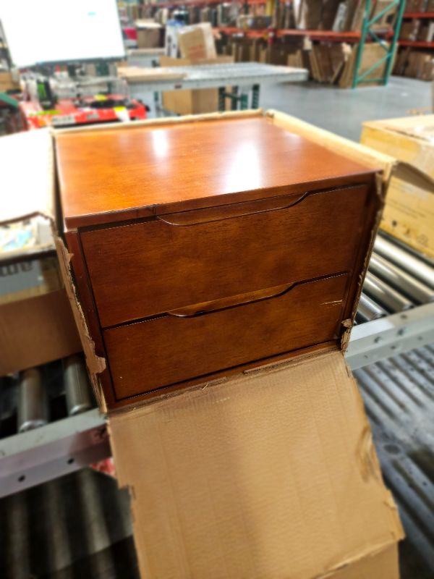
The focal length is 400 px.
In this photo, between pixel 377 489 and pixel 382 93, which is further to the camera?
pixel 382 93

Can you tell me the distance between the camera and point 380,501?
708 mm

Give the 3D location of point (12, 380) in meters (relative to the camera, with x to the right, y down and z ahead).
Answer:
(-0.49, 0.22, 0.96)

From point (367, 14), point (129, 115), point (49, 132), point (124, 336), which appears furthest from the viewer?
point (367, 14)

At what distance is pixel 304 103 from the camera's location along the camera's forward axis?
15.8ft

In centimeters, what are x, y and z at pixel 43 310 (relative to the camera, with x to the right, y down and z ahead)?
(-31, 4, 72)

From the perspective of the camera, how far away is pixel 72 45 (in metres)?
1.72

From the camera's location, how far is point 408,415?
1268 millimetres

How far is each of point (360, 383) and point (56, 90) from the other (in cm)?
173

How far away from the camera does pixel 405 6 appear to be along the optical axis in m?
5.71

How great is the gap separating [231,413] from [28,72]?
6.97ft

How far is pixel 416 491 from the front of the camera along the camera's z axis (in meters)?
1.08

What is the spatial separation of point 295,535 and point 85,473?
28.2 inches

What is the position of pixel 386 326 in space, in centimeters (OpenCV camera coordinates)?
(33, 7, 78)

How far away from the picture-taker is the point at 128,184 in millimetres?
536

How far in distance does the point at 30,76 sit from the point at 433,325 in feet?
6.73

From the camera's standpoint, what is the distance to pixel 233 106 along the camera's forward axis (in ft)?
11.2

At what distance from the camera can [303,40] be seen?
6.49m

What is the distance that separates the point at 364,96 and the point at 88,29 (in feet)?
14.3

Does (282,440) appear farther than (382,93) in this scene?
No

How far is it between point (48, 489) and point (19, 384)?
52 cm

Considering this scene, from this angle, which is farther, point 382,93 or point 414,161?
point 382,93

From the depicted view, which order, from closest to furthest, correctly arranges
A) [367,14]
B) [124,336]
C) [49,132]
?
1. [124,336]
2. [49,132]
3. [367,14]
